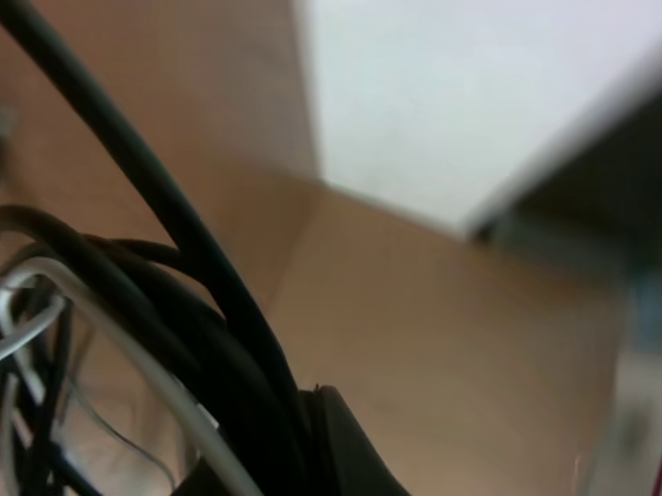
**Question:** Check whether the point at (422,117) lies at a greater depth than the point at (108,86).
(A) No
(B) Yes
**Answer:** B

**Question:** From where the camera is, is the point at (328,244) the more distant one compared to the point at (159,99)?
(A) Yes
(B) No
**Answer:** A

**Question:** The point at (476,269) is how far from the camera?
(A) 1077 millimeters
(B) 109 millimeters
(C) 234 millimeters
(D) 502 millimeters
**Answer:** A

